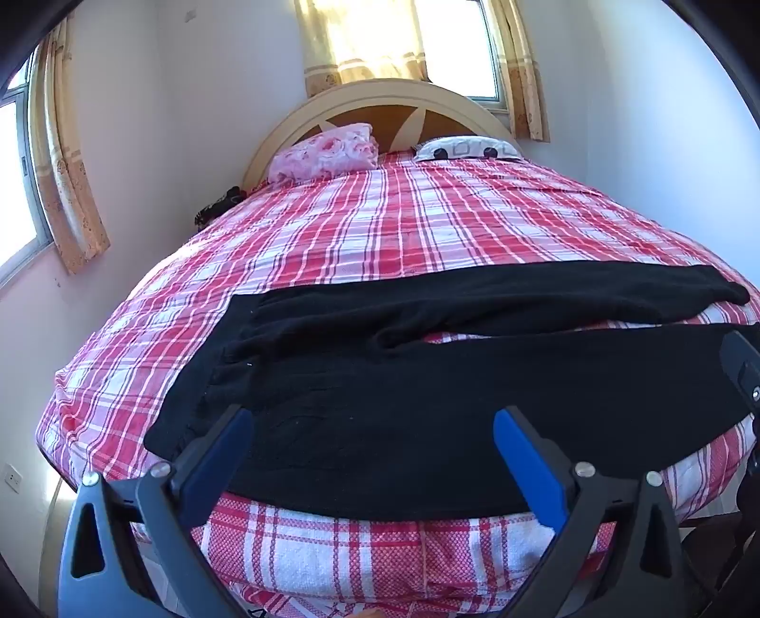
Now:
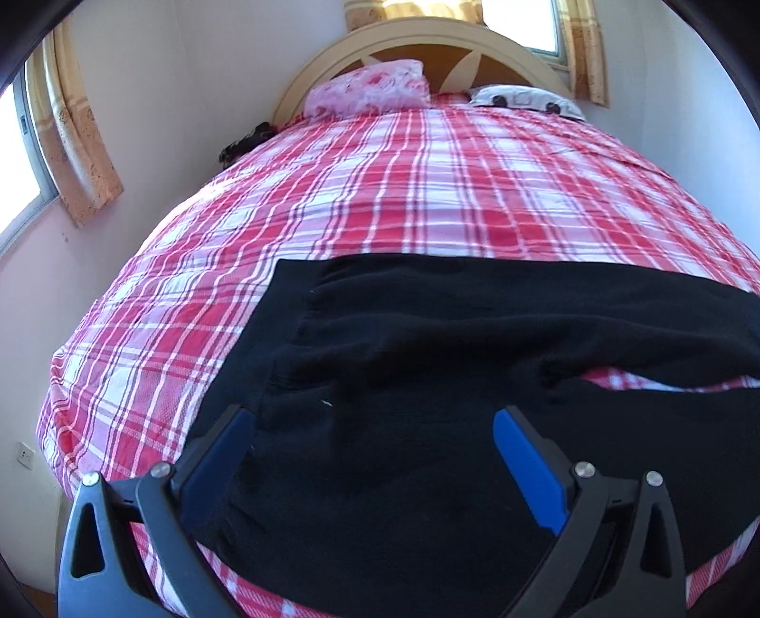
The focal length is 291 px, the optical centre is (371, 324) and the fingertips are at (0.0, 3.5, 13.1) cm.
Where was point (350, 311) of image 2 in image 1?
[273, 320]
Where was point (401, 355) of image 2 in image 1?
[295, 337]
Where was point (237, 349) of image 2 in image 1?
[202, 349]
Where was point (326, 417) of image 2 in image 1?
[248, 372]
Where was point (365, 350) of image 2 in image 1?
[274, 334]
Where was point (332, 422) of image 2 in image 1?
[252, 374]
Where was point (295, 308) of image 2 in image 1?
[240, 322]
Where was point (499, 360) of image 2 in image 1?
[360, 336]
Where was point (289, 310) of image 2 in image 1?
[236, 324]
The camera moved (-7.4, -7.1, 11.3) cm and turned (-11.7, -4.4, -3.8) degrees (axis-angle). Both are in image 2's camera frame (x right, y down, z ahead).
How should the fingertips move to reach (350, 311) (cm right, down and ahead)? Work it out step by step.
Same point in image 1: (273, 320)
Lens distortion: small
With the camera's turn undone = (273, 320) rotated by (11.7, 4.4, 3.8) degrees = (298, 254)
Parallax in y = 254 - 311 = -57 px
Pixels from centre = 254 - 324 = -70 px
Depth = (focal length * move down - pixels from centre * move ahead) / parallax = (291 * (-7.1) - (-70) * 11.3) / (-57) = (-2066.1 - (-791)) / (-57) = -1275.1 / (-57) = 22.4 cm
Right of the camera = (x - centre x) * depth / focal length = (350 - 371) * 22.4 / 291 = -1.6 cm
Down from the camera = (y - centre y) * depth / focal length = (311 - 324) * 22.4 / 291 = -1.0 cm
Offset = (right, down, depth) - fingertips = (-1.6, -1.0, 22.4) - (0.0, 3.5, 13.1) = (-1.6, -4.5, 9.3) cm
Would closing now pinch that exact spot? no
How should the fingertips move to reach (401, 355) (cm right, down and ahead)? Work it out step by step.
Same point in image 1: (295, 337)
Lens distortion: small
With the camera's turn undone = (295, 337) rotated by (11.7, 4.4, 3.8) degrees = (319, 273)
Parallax in x = 319 - 401 = -82 px
Pixels from centre = 319 - 371 = -52 px
Depth = (focal length * move right - pixels from centre * move ahead) / parallax = (291 * (-7.4) - (-52) * 11.3) / (-82) = (-2153.4 - (-587.6)) / (-82) = -1565.8 / (-82) = 19.1 cm
Right of the camera = (x - centre x) * depth / focal length = (401 - 371) * 19.1 / 291 = 2.0 cm
Down from the camera = (y - centre y) * depth / focal length = (355 - 324) * 19.1 / 291 = 2.0 cm
Offset = (right, down, depth) - fingertips = (2.0, 2.0, 19.1) - (0.0, 3.5, 13.1) = (2.0, -1.5, 6.0) cm
Would closing now pinch that exact spot? no
